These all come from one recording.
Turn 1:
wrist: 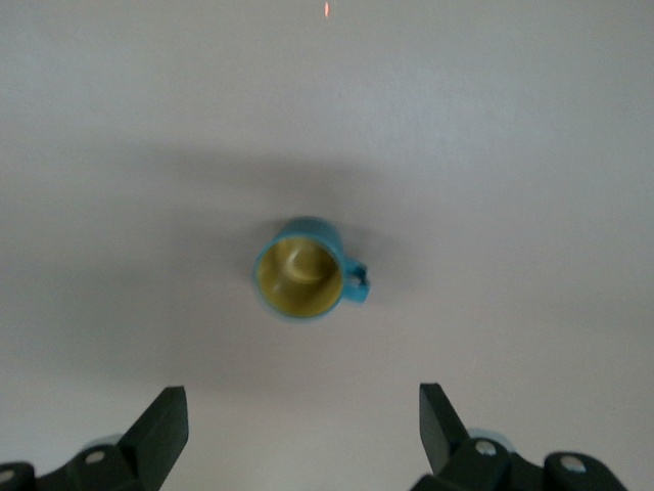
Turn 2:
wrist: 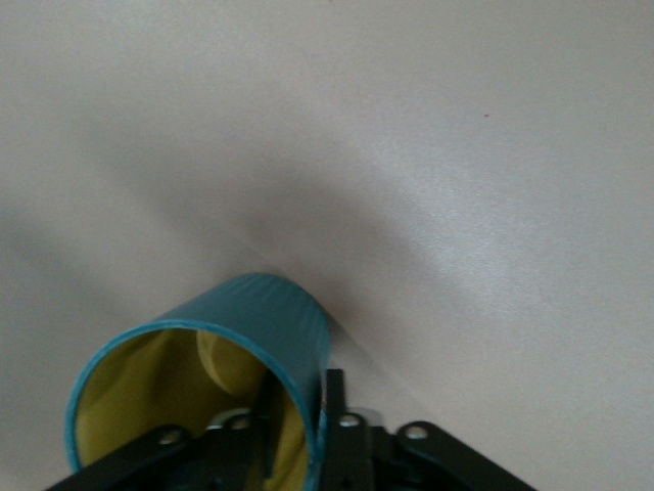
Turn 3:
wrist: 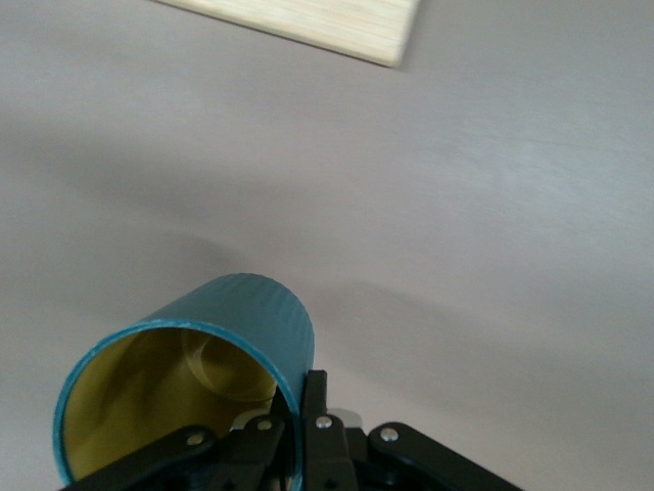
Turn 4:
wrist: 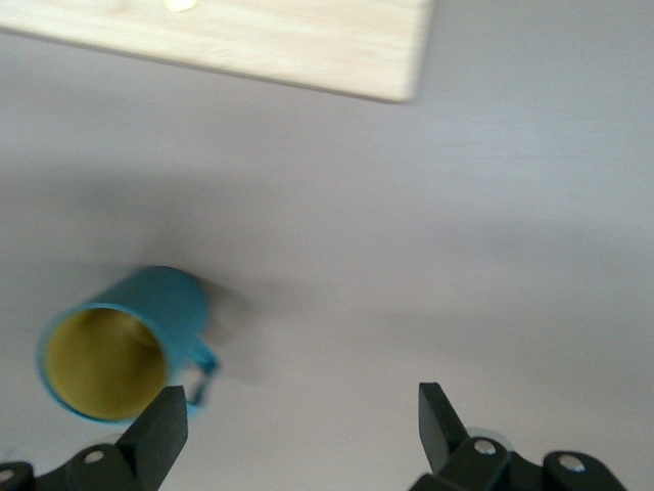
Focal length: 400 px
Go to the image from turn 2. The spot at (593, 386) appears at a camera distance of 8 inches.
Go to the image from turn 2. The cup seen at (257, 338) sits 5 inches from the camera.
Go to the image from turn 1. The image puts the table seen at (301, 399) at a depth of 19 inches.
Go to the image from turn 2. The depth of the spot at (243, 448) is 4 inches.
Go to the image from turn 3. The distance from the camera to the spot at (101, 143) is 12 inches.
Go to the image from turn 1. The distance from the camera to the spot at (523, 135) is 15 inches.
